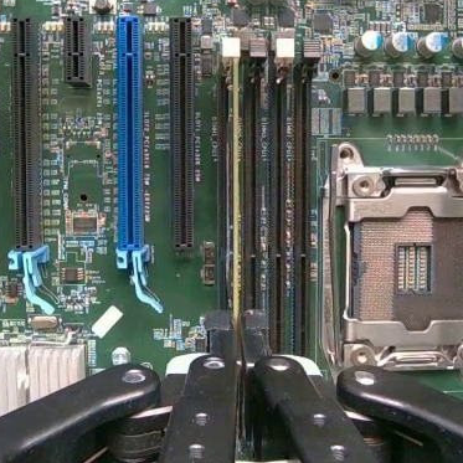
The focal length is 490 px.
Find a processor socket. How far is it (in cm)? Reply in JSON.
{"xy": [410, 269], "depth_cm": 20.1}
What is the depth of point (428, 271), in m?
0.202
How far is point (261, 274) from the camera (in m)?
0.199
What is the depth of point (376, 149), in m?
0.202
